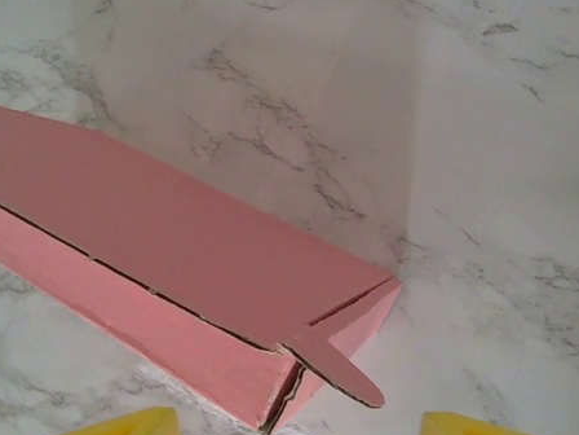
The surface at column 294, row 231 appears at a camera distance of 24.9cm.
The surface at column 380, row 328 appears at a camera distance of 24.0cm.
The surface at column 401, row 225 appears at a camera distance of 24.1cm.
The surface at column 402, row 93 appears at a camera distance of 24.7cm.
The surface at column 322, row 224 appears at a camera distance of 25.4cm.
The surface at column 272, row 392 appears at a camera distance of 11.3cm.
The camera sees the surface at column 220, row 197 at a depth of 25.1cm.
